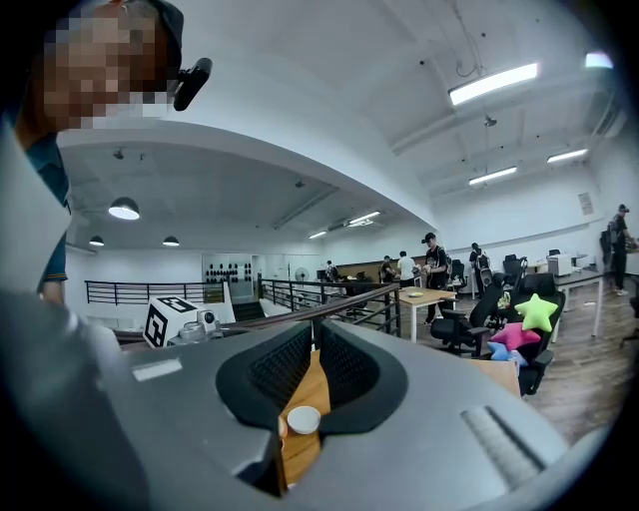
depth order the surface at (444, 190) vs the surface at (396, 157) - farther - The surface at (444, 190)
depth of the surface at (204, 232) - 17.7 ft
Distance (the surface at (204, 232), the surface at (353, 204)) - 20.0 ft
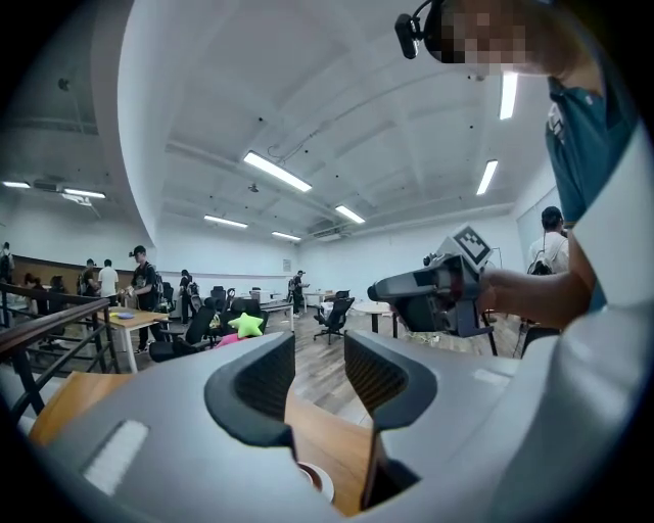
depth order the surface at (393, 226) vs the surface at (192, 343) - farther - The surface at (393, 226)
depth of the surface at (426, 209) - 14.0 ft
Distance (the surface at (192, 343), the surface at (249, 331)) - 2.8 ft
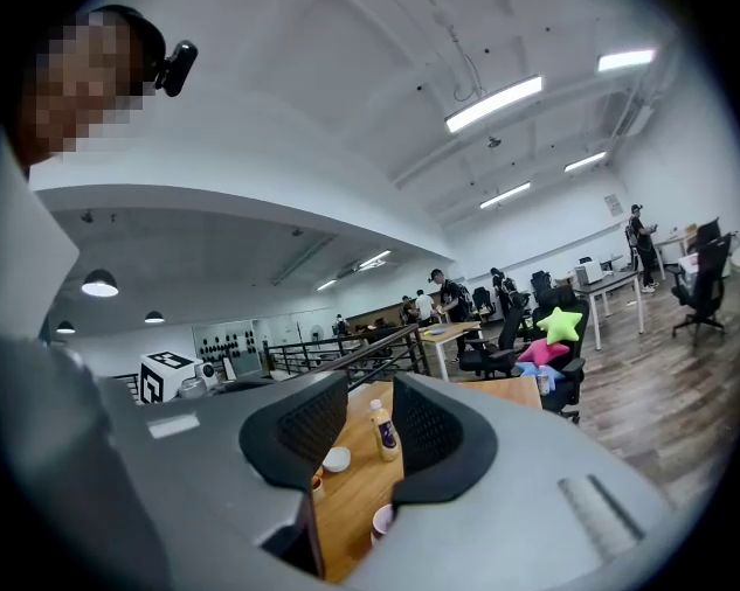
depth order the surface at (421, 249) vs the surface at (346, 261) - farther - The surface at (346, 261)
depth of the surface at (324, 257) - 18.4 ft
Distance (the surface at (421, 249), the surface at (324, 257)) - 11.5 ft
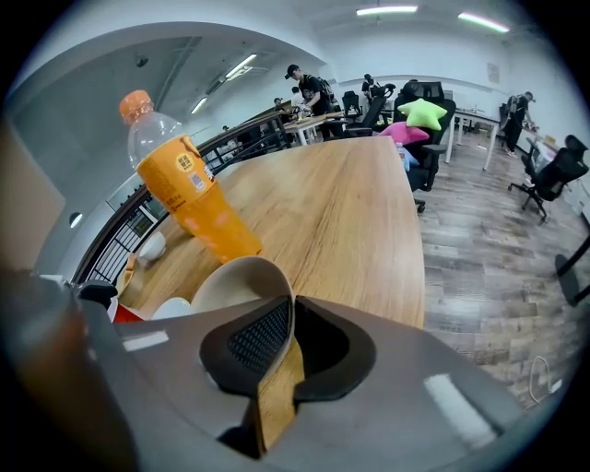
depth order the surface at (265, 196) vs the brown bowl near (236, 280) - farther - The surface at (265, 196)
depth of the surface at (328, 215) - 0.7 ft
Distance (the surface at (386, 186), the surface at (392, 318)) - 0.7 ft
